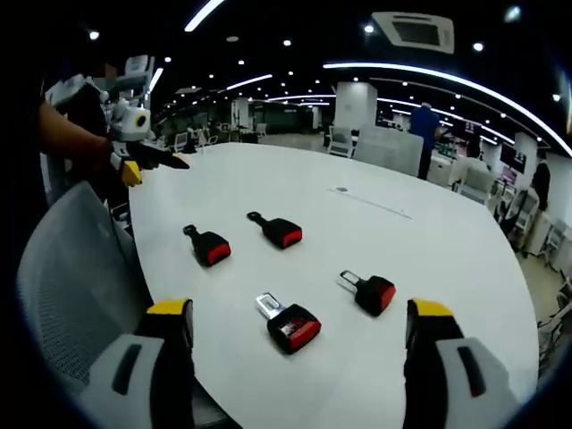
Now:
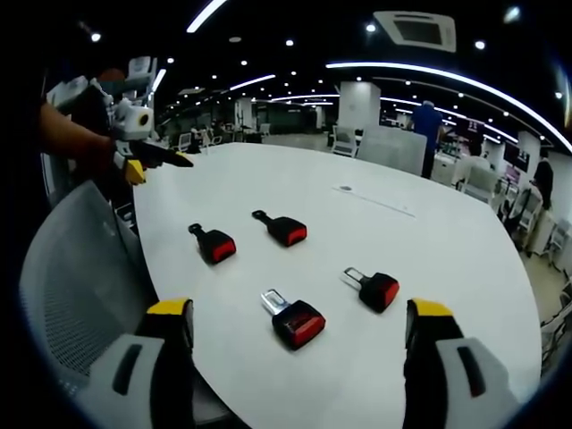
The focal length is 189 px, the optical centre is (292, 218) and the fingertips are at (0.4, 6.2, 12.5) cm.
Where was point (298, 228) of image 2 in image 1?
[294, 230]
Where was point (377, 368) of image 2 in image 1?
[373, 371]
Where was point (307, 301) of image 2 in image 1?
[302, 305]
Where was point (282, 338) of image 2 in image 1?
[277, 342]
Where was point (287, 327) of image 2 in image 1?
[282, 332]
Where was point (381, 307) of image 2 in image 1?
[377, 311]
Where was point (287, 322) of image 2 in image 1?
[282, 326]
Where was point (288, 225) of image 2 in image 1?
[283, 227]
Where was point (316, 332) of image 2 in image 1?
[312, 337]
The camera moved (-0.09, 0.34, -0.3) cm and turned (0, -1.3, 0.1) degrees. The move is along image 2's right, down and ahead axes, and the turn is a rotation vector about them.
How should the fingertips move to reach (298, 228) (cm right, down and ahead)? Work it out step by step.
In image 1: (294, 230)
Lens distortion: small
Corrected for the turn = (294, 230) rotated by (0, 1.3, -0.1) degrees = (298, 230)
Disparity in y = 230 - 228 = 2 px, too small to triangulate
Estimated depth ~ 34.4 cm
Right of the camera ~ 1.3 cm
Down from the camera ~ 1.7 cm
Offset = (right, down, depth) - fingertips = (1.3, 1.7, 34.4) - (0.4, 6.2, 12.5) = (0.9, -4.5, 21.9) cm
If I closed now, would that point be between the fingertips? no
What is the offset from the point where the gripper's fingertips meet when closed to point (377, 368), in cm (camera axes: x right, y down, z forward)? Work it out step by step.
In image 1: (373, 371)
Lens distortion: too large to triangulate
Estimated depth ~ 14.4 cm
Right of the camera ~ 9.6 cm
Down from the camera ~ 16.7 cm
Offset = (right, down, depth) - fingertips = (9.6, 16.7, 14.4) - (0.4, 6.2, 12.5) = (9.2, 10.5, 1.9) cm
If I closed now, would that point be between the fingertips? no
